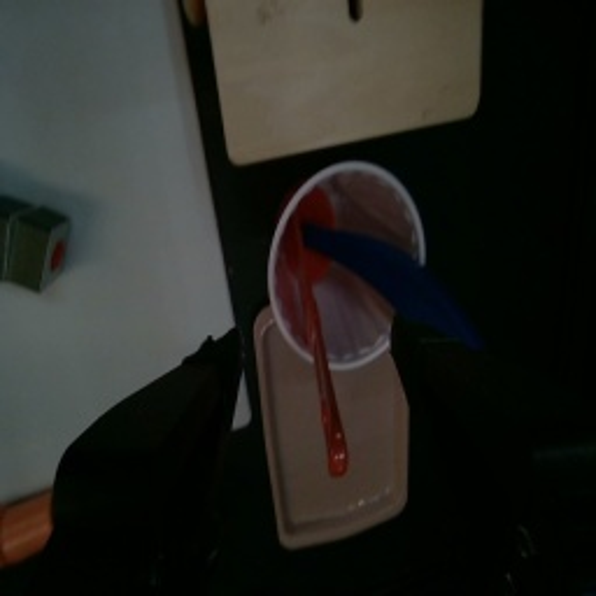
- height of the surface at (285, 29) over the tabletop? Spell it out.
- three inches
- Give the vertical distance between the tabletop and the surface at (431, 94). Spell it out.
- three inches
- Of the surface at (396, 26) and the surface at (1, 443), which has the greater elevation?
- the surface at (396, 26)
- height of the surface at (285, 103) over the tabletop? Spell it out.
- four inches
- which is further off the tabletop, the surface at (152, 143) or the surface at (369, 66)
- the surface at (369, 66)
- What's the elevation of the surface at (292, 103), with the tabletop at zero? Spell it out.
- four inches
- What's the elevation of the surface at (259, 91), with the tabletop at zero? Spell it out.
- four inches
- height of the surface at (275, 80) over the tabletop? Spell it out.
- four inches
